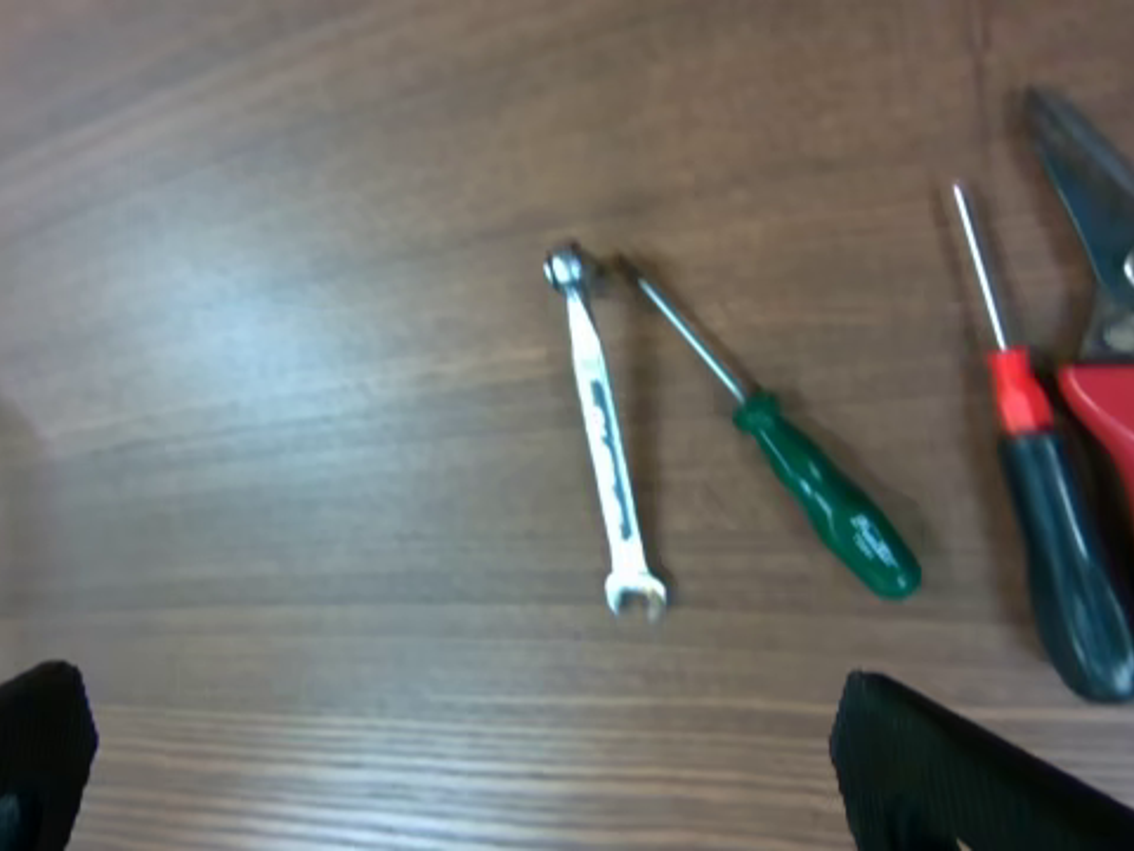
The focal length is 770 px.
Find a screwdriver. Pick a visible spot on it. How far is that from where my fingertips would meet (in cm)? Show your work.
Where the fingertips would meet: pixel (459, 704), depth ≈ 9.5 cm
Screwdriver: pixel (854, 528), depth ≈ 22.3 cm
Forward = object depth − fingertip depth = 22.3 − 9.5 = 12.8 cm
Right of the fingertips ≈ 11.5 cm
Down from the fingertips ≈ -0.4 cm
Distance = √(forward² + right² + down²) = √(12.8² + 11.5² + (-0.4)²) = 17.2 cm
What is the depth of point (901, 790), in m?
0.08
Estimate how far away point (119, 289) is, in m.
0.36
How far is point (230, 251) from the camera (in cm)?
33.0
